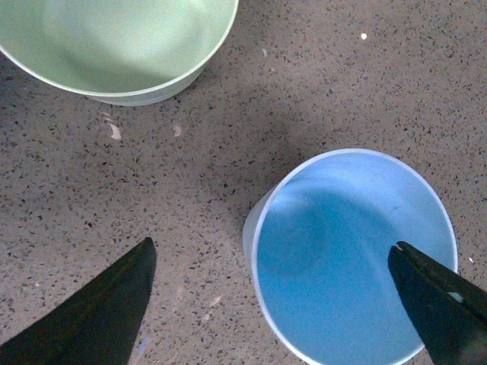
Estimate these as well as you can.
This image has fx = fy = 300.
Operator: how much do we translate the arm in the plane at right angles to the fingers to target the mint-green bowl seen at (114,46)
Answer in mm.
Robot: Left by 84 millimeters / up by 53 millimeters.
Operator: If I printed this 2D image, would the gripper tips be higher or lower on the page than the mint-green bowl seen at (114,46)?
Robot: Lower.
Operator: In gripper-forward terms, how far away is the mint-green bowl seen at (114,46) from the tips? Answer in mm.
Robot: 118 millimeters.
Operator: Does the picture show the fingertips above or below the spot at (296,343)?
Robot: Above.
